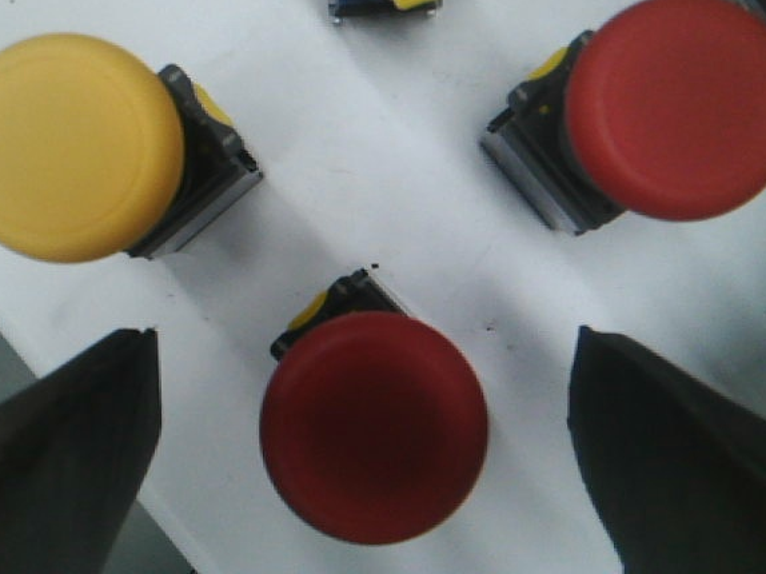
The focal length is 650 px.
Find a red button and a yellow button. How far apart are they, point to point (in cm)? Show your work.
Red button: pixel (375, 410), depth: about 10.7 cm
Yellow button: pixel (67, 147), depth: about 10.6 cm
Offset in the image plane: about 6.5 cm
Depth offset = 10.7 - 10.6 = 0.1 cm
Total distance = sqrt(offset in the image plane^2 + depth offset^2) = sqrt(6.5^2 + 0.1^2) = 6.5 cm
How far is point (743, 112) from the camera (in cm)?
10.7
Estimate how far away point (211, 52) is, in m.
0.181
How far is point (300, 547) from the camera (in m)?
0.180
